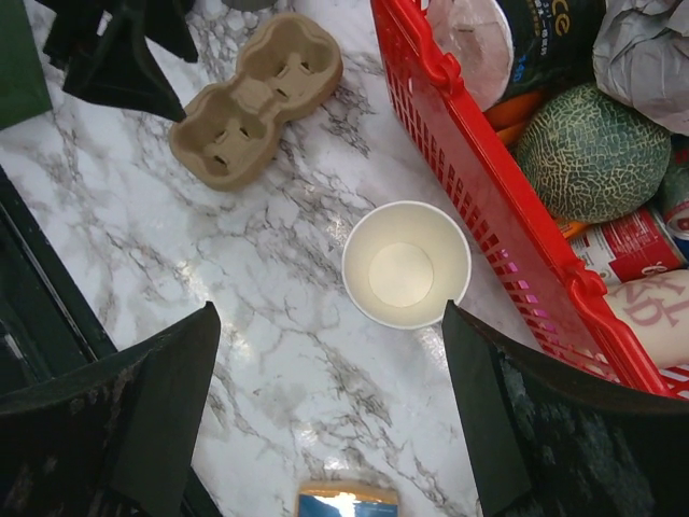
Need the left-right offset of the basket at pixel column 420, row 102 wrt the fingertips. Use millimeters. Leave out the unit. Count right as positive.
+72
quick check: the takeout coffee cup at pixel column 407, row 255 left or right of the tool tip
right
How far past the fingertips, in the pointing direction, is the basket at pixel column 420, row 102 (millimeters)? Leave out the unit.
263
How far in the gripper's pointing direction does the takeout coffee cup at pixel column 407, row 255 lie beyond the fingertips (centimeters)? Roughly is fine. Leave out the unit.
17
